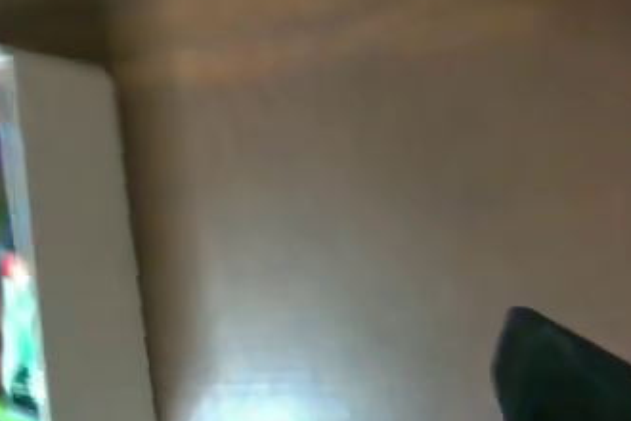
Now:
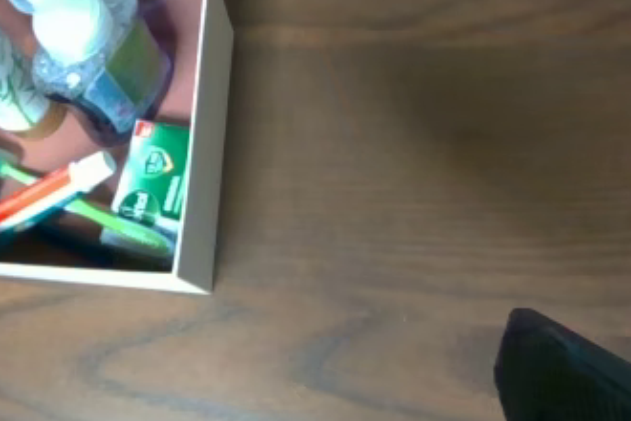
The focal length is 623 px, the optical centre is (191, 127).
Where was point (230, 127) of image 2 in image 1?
[137, 222]
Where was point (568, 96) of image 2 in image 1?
out of view
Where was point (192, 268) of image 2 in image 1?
out of view
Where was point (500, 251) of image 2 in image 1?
hidden
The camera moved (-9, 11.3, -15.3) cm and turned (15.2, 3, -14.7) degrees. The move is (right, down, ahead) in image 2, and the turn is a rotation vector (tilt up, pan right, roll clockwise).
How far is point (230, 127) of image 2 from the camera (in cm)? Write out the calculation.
In image 1: (137, 222)
Lens distortion: small
With the camera's turn undone = (137, 222) rotated by (-15.2, -3, 14.7) degrees = (52, 379)
Parallax in y = 379 - 127 = 252 px
Pixels from centre = 379 - 127 = 252 px
Depth = (focal length · move down - pixels from centre · move ahead) / parallax = (623 · 11.3 - 252 · (-15.3)) / 252 = (7039.9 - (-3855.6)) / 252 = 10895.5 / 252 = 43.2 cm
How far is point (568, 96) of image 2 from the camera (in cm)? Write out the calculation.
In image 1: out of view, so can't triangulate
Depth by eye ≈ 38.9 cm
